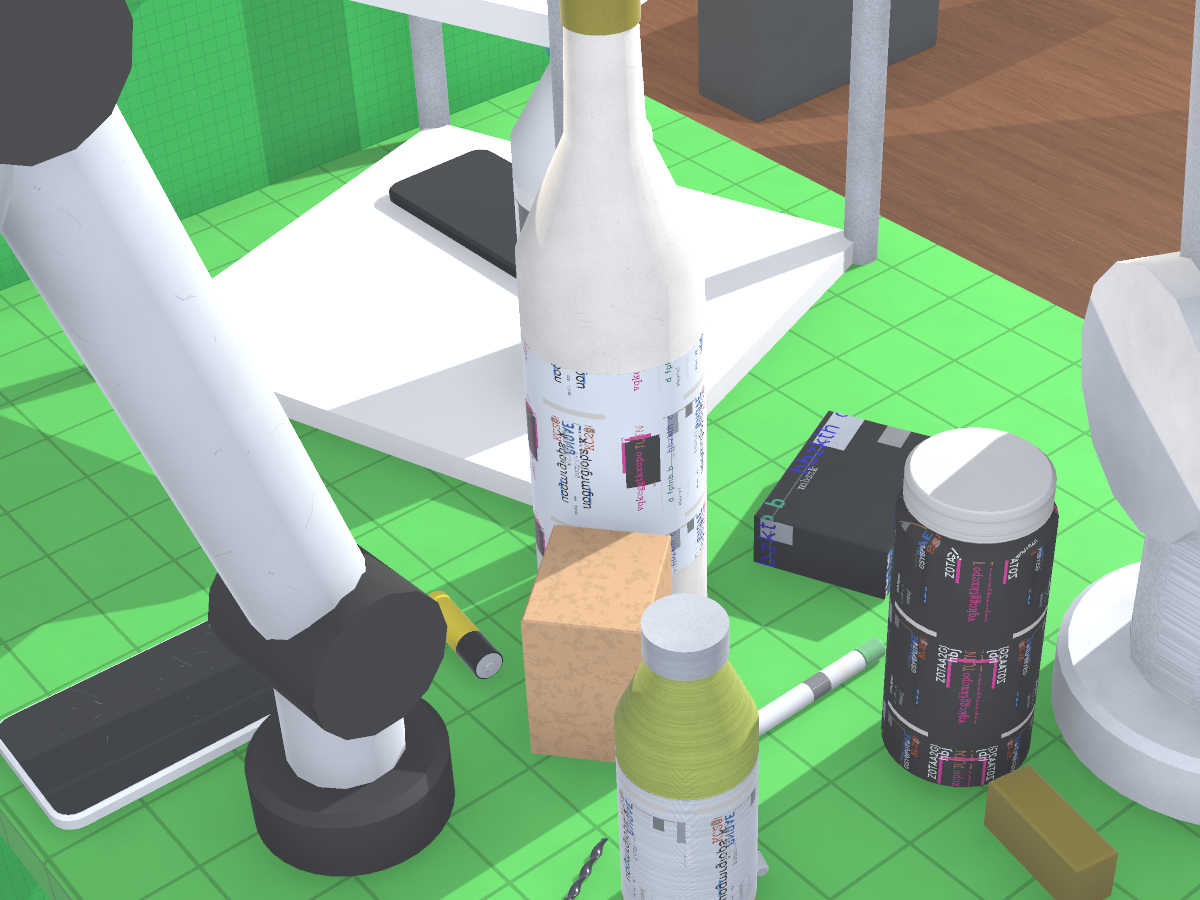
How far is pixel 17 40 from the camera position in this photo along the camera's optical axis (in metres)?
0.524

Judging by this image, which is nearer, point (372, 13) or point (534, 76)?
point (372, 13)

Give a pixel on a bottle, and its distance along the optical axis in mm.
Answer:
(614,312), 774 mm

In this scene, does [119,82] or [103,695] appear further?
[103,695]

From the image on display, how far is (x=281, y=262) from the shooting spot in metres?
1.134

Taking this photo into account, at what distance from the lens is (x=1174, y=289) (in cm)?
69.2

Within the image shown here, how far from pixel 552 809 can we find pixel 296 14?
58.1cm

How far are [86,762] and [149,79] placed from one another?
470mm

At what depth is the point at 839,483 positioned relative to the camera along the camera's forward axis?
927 millimetres

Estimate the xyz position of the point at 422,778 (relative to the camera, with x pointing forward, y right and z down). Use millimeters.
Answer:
(777, -69, 128)

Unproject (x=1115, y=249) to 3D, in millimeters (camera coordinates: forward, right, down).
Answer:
(2366, 609, -237)

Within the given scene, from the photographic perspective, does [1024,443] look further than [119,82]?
Yes

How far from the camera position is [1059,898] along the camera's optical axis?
757mm

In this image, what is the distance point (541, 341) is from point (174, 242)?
21.9 cm

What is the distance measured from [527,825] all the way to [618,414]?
16.9cm

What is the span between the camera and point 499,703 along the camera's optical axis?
0.859m

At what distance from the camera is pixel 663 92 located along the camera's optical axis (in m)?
2.739

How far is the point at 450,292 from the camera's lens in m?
1.101
